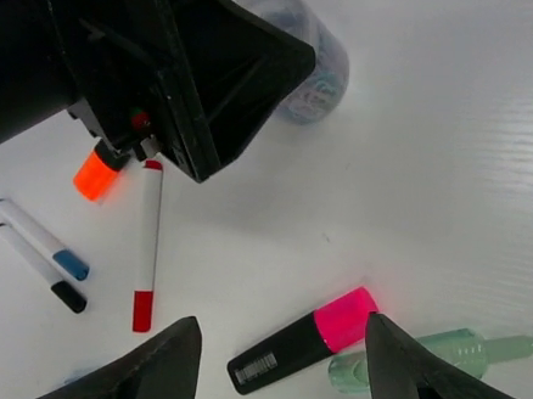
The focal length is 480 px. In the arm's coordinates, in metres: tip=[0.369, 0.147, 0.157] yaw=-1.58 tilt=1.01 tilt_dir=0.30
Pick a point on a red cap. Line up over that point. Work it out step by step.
Red cap: pixel (341, 320)
Going straight down, the gripper lands at: (396, 311)
Error right in the image ~ -0.026 m
Error up in the image ~ -0.004 m
Image right, in the arm's axes = (cos(yaw), sin(yaw)) = (cos(-1.58), sin(-1.58)) = (-0.009, -1.000)
Image up, in the arm's axes = (-sin(yaw), cos(yaw)) = (1.000, -0.009)
Move = error right * image right + error up * image up = -0.026 * (-0.009, -1.000) + (-0.004) * (1.000, -0.009) = (-0.004, 0.026) m
New position = tip + move = (0.369, 0.147) + (-0.004, 0.026) = (0.365, 0.173) m
Distance to move = sqrt((-0.004)**2 + 0.026**2) = 0.026 m
Lined up before the move (within 0.02 m)? 0.026 >= 0.02, so no
